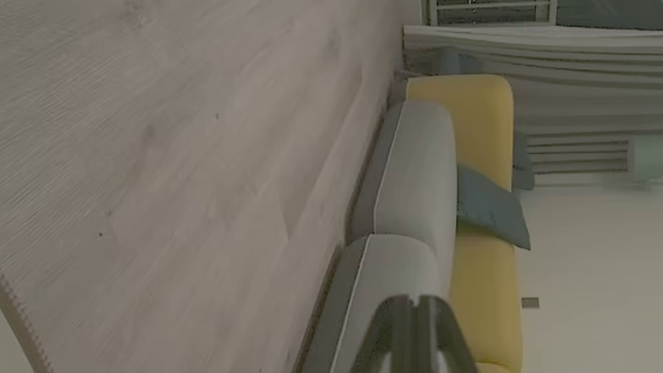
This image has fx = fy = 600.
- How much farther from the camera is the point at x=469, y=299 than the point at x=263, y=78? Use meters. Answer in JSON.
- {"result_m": 1.14}
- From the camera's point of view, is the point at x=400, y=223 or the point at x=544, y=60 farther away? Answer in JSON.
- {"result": "point at x=544, y=60"}
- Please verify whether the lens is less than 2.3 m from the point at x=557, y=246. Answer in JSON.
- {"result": false}
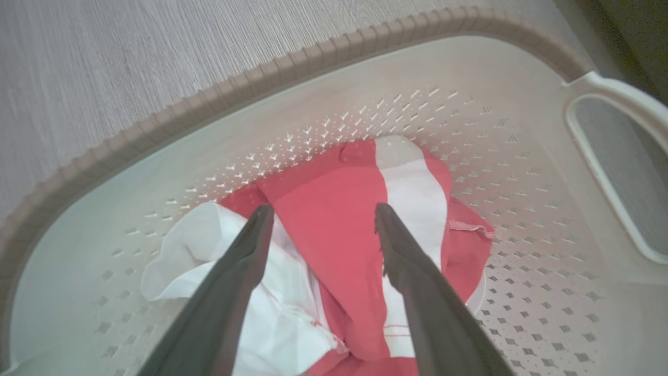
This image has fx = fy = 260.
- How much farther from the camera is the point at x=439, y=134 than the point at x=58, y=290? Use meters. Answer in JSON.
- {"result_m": 0.07}
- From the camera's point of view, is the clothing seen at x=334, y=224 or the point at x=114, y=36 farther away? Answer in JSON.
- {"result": "point at x=114, y=36"}
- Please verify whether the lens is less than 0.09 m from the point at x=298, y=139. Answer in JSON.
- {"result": false}
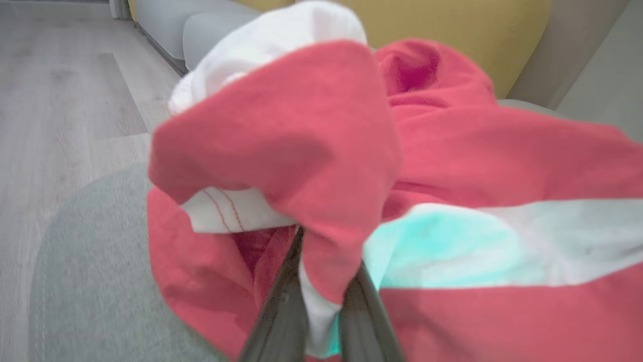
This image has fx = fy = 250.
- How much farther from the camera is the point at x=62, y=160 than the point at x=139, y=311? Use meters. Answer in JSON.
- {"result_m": 0.60}
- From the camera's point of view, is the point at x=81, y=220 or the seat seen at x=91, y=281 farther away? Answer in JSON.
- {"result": "point at x=81, y=220"}
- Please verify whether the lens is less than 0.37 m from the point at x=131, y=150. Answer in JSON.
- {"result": false}
